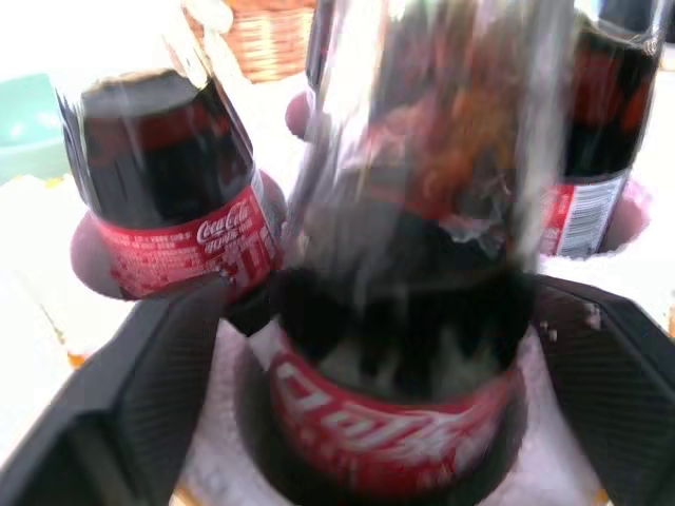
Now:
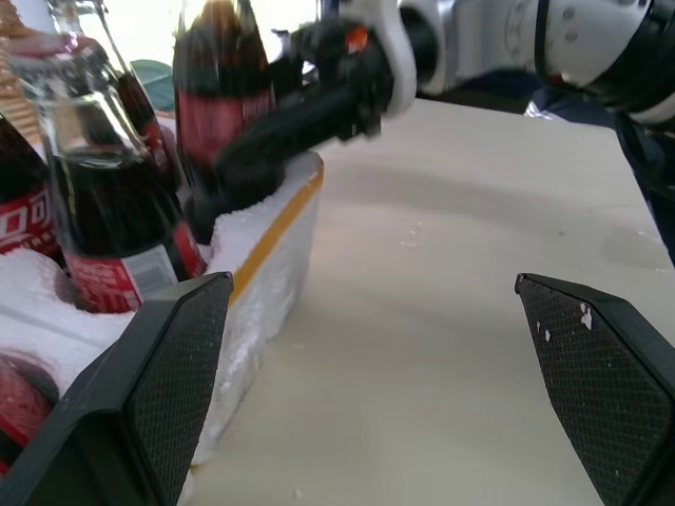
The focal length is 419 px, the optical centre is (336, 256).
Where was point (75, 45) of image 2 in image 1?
out of view
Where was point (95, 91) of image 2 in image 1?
out of view
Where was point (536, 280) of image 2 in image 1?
on the gripper
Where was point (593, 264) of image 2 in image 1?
out of view
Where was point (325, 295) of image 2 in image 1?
hidden
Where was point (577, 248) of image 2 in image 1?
out of view
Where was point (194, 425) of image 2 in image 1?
on the gripper
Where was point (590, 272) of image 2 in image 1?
out of view
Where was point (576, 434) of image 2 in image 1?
on the gripper
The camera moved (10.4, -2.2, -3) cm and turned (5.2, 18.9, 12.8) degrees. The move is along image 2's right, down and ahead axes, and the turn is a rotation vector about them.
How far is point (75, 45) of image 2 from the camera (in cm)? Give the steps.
Match in image 1: out of view, so can't triangulate
Estimated depth ≈ 13.3 cm
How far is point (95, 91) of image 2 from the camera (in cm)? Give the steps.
Match in image 1: out of view, so can't triangulate
Estimated depth ≈ 14.2 cm
